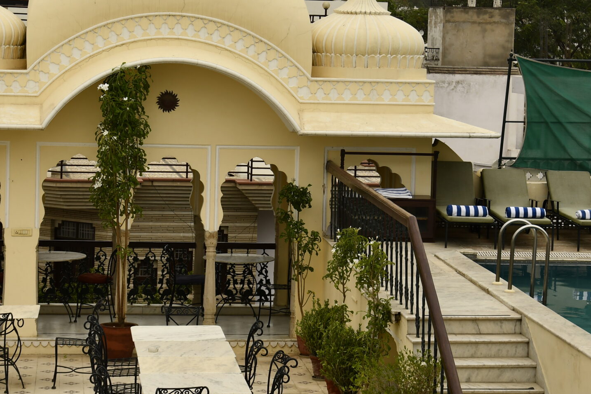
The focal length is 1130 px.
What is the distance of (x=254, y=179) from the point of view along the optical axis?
29728 mm

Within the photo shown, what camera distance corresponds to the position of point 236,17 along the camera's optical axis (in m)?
14.0

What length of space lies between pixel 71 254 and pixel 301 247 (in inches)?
142

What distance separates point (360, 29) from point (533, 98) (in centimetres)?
386

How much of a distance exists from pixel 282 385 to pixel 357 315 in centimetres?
111

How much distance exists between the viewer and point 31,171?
14.1 meters

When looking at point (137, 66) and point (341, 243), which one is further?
point (137, 66)

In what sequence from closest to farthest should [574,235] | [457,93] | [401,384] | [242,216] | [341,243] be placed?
[401,384] → [341,243] → [574,235] → [457,93] → [242,216]

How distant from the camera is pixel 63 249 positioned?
54.1 ft

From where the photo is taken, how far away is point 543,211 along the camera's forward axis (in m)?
16.2

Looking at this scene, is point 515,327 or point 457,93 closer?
point 515,327

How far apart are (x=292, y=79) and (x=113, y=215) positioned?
111 inches

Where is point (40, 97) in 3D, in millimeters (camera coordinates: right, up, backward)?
(-3092, 1203, -13748)

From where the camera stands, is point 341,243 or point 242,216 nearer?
point 341,243

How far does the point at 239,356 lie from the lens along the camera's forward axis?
14146mm

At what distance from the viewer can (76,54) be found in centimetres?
1360

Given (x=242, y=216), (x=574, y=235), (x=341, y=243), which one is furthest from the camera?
(x=242, y=216)

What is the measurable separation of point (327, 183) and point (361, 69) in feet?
5.22

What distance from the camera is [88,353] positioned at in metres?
12.3

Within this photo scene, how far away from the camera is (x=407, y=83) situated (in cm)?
1460

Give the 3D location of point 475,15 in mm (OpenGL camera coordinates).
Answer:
(4289, 4326, -26727)

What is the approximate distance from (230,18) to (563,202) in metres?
6.26

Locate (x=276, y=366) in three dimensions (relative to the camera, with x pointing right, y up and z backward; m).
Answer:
(-0.23, -2.06, -13.89)
